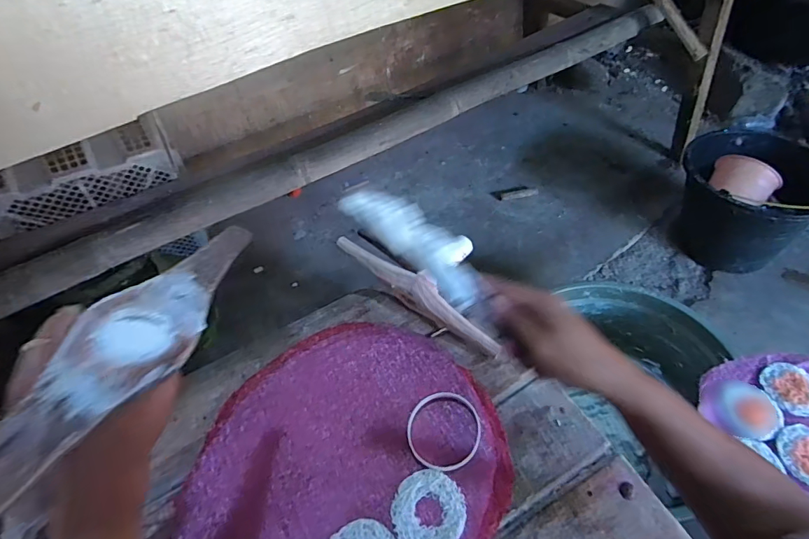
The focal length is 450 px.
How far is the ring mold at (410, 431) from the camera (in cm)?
55.2
